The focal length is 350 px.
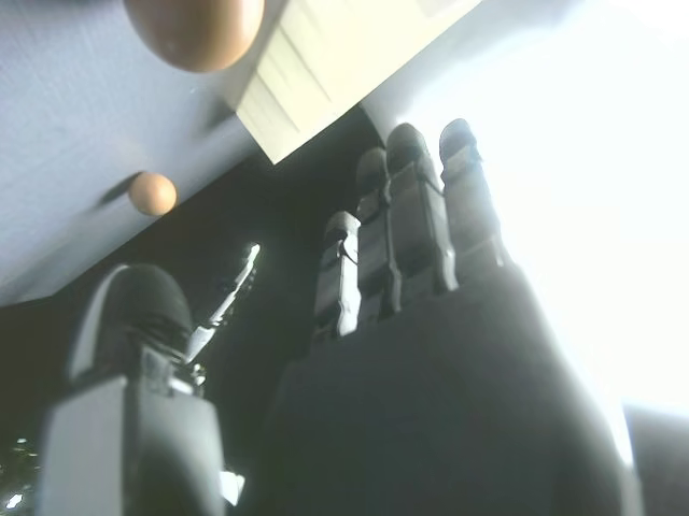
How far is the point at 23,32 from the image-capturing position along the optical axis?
109mm

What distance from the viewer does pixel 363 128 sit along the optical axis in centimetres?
81.2

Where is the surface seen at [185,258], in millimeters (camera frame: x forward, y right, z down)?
(910, -469, -41)

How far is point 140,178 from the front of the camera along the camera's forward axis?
34.7 cm

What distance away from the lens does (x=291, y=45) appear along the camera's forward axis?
25.4 cm

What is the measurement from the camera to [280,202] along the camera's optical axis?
0.891 m

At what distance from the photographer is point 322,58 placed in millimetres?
243

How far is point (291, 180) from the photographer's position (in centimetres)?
88.0

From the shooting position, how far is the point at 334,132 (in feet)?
2.734

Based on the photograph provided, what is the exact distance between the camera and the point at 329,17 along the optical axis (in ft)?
0.712
